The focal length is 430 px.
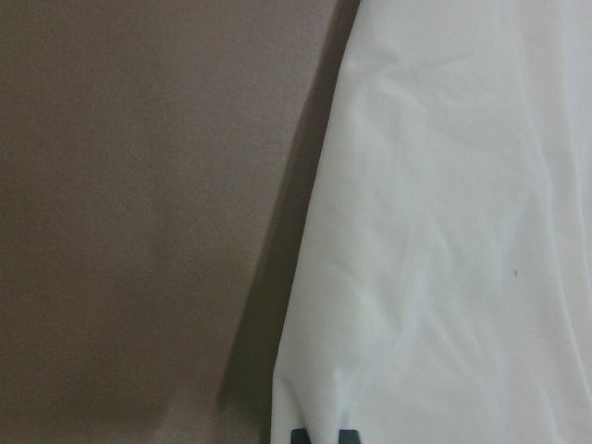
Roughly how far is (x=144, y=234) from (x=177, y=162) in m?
0.026

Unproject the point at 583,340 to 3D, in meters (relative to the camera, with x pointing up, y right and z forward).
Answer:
(-0.072, 0.179, 0.267)

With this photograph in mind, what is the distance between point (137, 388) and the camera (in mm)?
134

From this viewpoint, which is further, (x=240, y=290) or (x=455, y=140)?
(x=455, y=140)

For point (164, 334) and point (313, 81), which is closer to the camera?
point (164, 334)

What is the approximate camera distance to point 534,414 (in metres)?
0.223

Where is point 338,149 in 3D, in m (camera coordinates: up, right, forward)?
(0.030, 0.016, 0.169)

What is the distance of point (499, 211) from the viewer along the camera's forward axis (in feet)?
0.704

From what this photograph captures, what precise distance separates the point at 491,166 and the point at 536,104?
0.206ft

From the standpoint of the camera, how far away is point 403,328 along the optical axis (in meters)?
0.173

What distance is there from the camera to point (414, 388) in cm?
17.8

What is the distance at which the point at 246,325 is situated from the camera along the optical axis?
0.154 m

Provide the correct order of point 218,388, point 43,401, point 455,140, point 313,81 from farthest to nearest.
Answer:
point 455,140
point 313,81
point 218,388
point 43,401

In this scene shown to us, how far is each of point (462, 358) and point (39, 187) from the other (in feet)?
0.590

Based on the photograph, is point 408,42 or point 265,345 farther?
point 408,42

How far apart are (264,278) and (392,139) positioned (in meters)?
0.080

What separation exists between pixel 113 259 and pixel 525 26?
24.6 centimetres

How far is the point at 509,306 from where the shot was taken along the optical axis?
21.7cm

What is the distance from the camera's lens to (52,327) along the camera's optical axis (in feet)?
0.403

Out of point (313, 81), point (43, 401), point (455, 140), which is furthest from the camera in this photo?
point (455, 140)

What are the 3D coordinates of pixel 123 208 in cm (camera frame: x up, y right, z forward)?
(0.5, -5.4, 13.4)

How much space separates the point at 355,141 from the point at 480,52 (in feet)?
0.318

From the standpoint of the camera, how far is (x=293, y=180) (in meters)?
0.167
